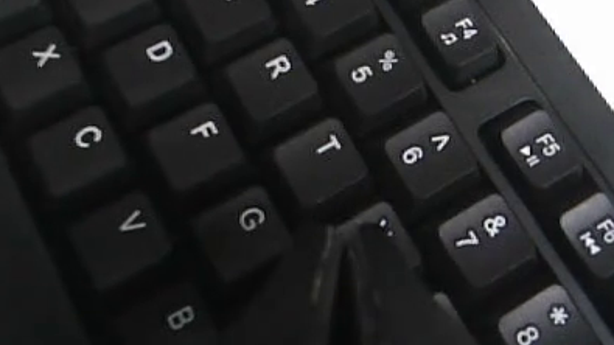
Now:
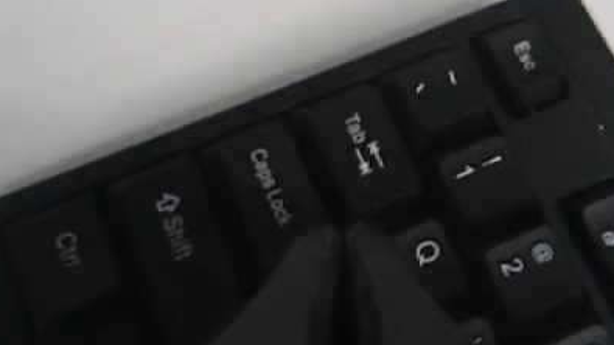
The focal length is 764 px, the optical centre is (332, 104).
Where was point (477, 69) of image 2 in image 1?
out of view
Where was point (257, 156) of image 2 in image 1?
out of view
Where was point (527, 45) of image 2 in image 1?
out of view
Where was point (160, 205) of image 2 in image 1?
out of view
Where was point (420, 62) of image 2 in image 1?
out of view
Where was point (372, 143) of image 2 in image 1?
out of view
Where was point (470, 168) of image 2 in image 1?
out of view
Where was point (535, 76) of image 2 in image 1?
out of view
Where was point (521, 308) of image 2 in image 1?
out of view
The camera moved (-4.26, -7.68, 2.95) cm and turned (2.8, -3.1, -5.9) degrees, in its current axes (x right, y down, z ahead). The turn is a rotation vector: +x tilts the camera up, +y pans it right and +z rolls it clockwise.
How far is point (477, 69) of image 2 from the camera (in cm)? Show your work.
Same point in image 1: out of view, so can't triangulate
Depth ~ 15.7 cm
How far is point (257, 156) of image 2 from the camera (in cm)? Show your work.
Same point in image 1: out of view, so can't triangulate
Depth ~ 14.7 cm
